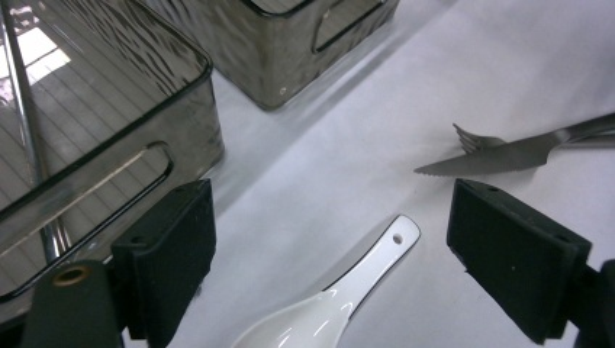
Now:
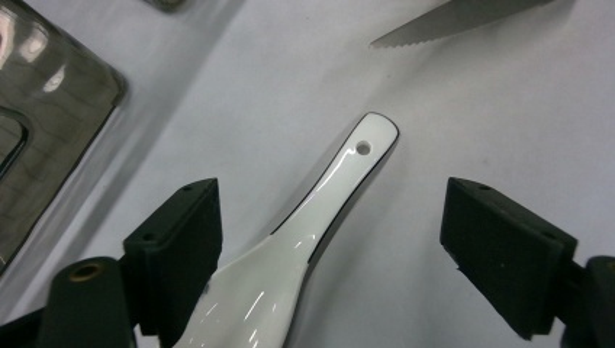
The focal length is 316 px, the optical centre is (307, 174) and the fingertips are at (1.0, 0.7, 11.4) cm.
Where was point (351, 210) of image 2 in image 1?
[382, 286]
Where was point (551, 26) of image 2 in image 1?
[520, 185]
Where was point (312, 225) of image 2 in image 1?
[355, 291]
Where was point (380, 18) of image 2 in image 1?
[413, 152]
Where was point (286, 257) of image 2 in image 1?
[333, 314]
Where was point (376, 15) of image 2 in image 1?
[410, 149]
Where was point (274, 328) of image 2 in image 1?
out of view
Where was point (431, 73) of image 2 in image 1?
[444, 196]
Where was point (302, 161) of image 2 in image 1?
[347, 240]
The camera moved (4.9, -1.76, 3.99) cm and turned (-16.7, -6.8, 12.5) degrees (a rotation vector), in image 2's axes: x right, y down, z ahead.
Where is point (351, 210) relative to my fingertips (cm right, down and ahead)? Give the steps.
Same point in image 1: (382, 286)
Lens distortion: small
Without the rotation = (382, 286) rotated by (16.7, 6.8, -12.5) degrees = (431, 170)
Parallax in x = 431 - 351 = 80 px
Pixels from centre = 431 - 307 = 124 px
Depth = (focal length * move right - pixels from centre * move ahead) / parallax = (316 * 4.9 - 124 * 3.99) / 80 = (1548.4 - 494.76) / 80 = 1053.64 / 80 = 13.2 cm
Right of the camera = (x - centre x) * depth / focal length = (351 - 307) * 13.2 / 316 = 1.8 cm
Down from the camera = (y - centre y) * depth / focal length = (210 - 174) * 13.2 / 316 = 1.5 cm
From the fingertips = (right, down, depth) - fingertips = (1.8, 1.5, 13.2) - (1.0, 0.7, 11.4) = (0.8, 0.8, 1.8) cm
Between the fingers? no
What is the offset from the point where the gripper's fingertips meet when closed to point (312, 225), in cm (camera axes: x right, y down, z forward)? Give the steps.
Same point in image 1: (355, 291)
Lens distortion: small
Without the rotation = (355, 291) rotated by (16.7, 6.8, -12.5) degrees = (404, 180)
Parallax in x = 404 - 312 = 92 px
Pixels from centre = 404 - 307 = 97 px
Depth = (focal length * move right - pixels from centre * move ahead) / parallax = (316 * 4.9 - 97 * 3.99) / 92 = (1548.4 - 387.03) / 92 = 1161.37 / 92 = 12.6 cm
Right of the camera = (x - centre x) * depth / focal length = (312 - 307) * 12.6 / 316 = 0.2 cm
Down from the camera = (y - centre y) * depth / focal length = (225 - 174) * 12.6 / 316 = 2.0 cm
From the fingertips = (right, down, depth) - fingertips = (0.2, 2.0, 12.6) - (1.0, 0.7, 11.4) = (-0.8, 1.3, 1.2) cm
Between the fingers? maybe
